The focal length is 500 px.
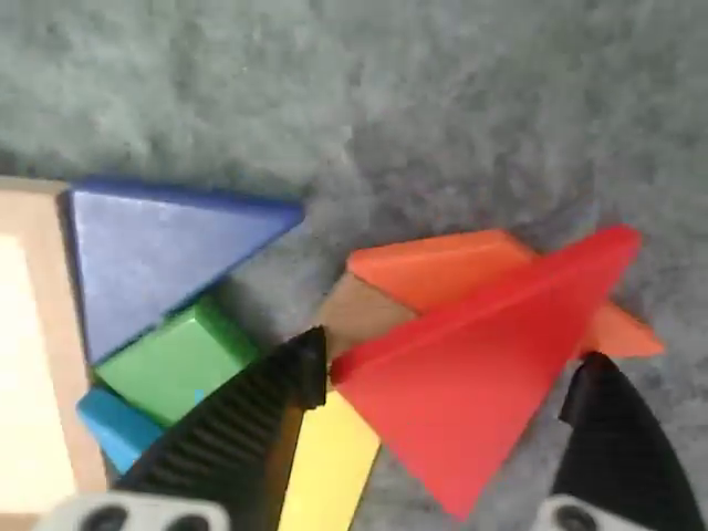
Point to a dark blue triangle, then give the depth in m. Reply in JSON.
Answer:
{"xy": [155, 249], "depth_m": 0.110}

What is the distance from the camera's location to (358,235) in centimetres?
11.5

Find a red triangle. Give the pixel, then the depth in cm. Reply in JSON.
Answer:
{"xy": [487, 365], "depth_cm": 11.2}

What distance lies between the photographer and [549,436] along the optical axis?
138 mm

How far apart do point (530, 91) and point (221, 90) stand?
0.062m

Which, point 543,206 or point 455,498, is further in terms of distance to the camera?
point 455,498

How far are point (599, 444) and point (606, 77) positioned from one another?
0.069 metres

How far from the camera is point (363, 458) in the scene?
138mm

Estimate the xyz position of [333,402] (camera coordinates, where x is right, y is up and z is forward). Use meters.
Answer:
(-0.004, -0.037, 0.131)

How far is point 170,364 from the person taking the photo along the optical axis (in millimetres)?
124

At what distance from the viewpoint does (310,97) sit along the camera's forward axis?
0.103 metres

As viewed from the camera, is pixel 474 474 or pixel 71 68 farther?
pixel 474 474

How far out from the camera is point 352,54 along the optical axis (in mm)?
99

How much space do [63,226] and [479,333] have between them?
93 millimetres

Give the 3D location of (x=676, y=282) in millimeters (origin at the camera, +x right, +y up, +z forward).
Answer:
(76, -5, 116)

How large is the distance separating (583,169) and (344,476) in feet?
0.331

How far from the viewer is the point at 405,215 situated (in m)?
0.113

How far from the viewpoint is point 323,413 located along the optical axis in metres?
0.133

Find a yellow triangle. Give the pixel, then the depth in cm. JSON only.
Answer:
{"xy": [328, 464], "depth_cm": 14.0}
